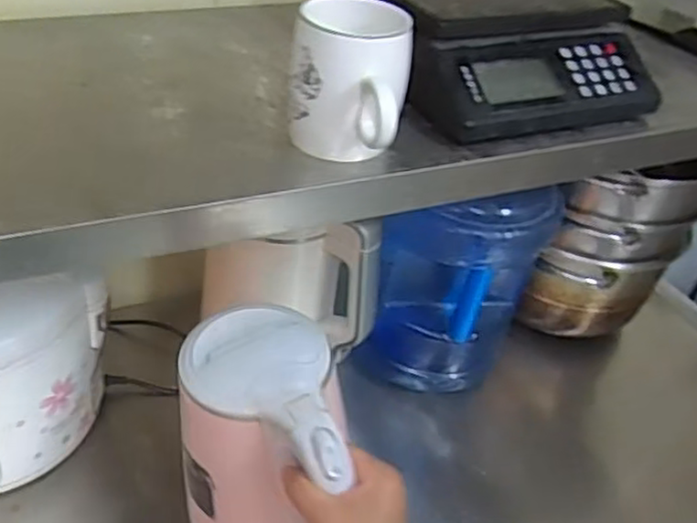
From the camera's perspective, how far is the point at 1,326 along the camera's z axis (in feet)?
1.753

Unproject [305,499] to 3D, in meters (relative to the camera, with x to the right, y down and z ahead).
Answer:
(-0.030, 0.164, 0.465)

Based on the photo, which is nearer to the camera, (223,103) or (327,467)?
(327,467)

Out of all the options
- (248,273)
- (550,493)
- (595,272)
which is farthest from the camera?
(550,493)

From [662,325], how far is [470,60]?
28.45 inches

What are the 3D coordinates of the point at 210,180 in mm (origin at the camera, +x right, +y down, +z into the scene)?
(-95, -56, 470)

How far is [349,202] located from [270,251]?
28.5 centimetres

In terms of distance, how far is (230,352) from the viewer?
51.5 centimetres

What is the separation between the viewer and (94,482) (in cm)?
73.2

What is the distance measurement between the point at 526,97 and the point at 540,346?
58.0 centimetres

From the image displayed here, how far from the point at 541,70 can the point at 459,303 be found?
0.302 metres

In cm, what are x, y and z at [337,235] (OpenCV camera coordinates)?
(-1.3, -2.7, 72.6)

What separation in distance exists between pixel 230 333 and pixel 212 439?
3.32 inches

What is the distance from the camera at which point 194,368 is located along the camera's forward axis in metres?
0.505

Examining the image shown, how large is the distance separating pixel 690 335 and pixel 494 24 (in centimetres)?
70.1

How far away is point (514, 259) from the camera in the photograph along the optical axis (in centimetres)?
79.4

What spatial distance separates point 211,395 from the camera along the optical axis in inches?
19.18

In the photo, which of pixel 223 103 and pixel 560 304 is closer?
pixel 223 103

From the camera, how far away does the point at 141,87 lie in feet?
1.825

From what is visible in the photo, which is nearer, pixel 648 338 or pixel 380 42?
pixel 380 42

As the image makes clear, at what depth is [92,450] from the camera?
2.424 ft

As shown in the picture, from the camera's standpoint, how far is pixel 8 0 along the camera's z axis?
25.63 inches

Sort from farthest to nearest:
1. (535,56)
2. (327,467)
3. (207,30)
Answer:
(207,30)
(535,56)
(327,467)
